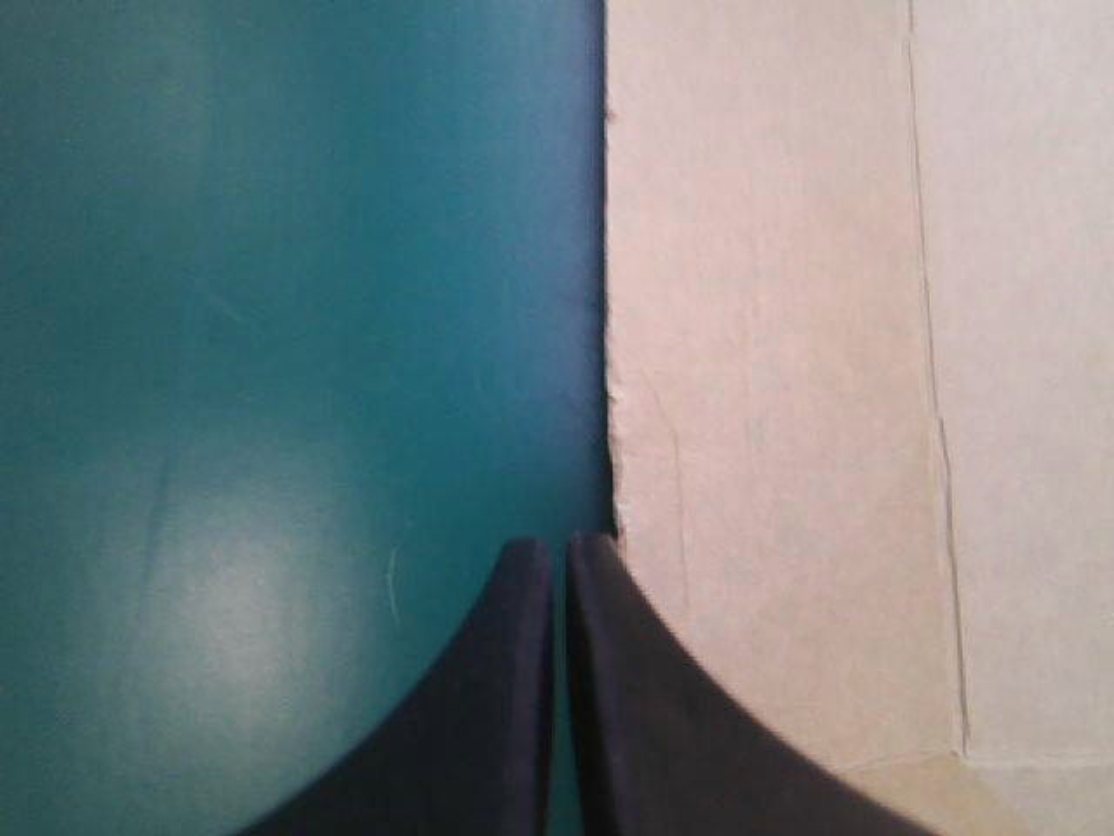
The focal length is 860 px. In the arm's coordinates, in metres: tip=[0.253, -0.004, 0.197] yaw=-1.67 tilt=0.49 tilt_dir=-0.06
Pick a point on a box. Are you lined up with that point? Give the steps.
Box: at (784, 385)
Going straight down, the gripper lands at: (566, 541)
Error right in the picture ≈ 0.063 m
Error up in the picture ≈ 0.042 m
Picture right, in the arm's axes = (cos(yaw), sin(yaw)) = (cos(-1.67), sin(-1.67)) = (-0.099, -0.995)
Picture up, in the arm's axes = (-sin(yaw), cos(yaw)) = (0.995, -0.099)
Move = error right * picture right + error up * picture up = 0.063 * (-0.099, -0.995) + 0.042 * (0.995, -0.099) = (0.036, -0.067) m
Target = tip + move = (0.253, -0.004) + (0.036, -0.067) = (0.289, -0.071) m
Length of the move = sqrt(0.036^2 + (-0.067)^2) = 0.076 m
Lined up (within 0.02 m)? 0.076 >= 0.02, so no
